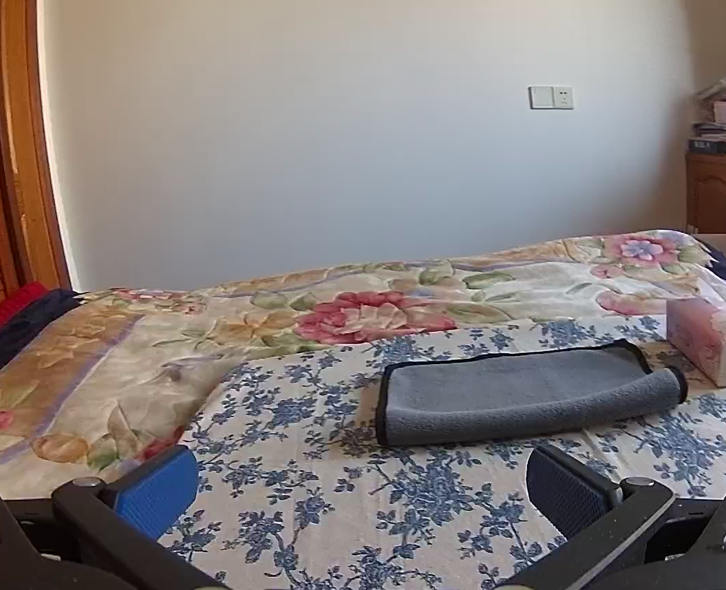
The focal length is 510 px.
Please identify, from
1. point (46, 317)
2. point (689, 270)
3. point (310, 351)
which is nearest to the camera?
point (310, 351)

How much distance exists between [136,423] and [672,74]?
6.827ft

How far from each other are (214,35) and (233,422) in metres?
1.592

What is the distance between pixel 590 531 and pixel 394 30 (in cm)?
182.3

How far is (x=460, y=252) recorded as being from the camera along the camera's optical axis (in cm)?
182.7

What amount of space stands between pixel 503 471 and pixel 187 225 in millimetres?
1678

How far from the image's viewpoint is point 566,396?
458 millimetres

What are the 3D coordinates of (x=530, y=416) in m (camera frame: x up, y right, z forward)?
(-0.102, 0.144, 0.414)

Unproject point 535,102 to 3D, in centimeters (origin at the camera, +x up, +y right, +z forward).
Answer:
(69.7, 61.0, 167.3)

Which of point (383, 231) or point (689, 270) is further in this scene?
point (383, 231)

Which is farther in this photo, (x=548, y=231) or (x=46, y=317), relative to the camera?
(x=548, y=231)

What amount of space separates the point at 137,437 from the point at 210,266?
139.7 cm

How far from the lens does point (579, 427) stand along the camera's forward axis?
0.411 meters

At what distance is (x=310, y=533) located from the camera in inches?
12.82

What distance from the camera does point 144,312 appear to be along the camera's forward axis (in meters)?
0.925

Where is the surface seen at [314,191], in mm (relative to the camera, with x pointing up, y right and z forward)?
(364, -169, 1780)

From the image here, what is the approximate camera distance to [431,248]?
5.995 ft

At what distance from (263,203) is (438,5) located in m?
0.948

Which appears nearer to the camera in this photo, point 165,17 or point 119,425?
point 119,425

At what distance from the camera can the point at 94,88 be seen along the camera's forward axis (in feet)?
5.431

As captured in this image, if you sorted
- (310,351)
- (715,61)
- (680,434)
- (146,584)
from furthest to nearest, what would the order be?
1. (715,61)
2. (310,351)
3. (680,434)
4. (146,584)

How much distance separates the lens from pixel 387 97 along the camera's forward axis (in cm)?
168.5

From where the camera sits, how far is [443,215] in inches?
70.61
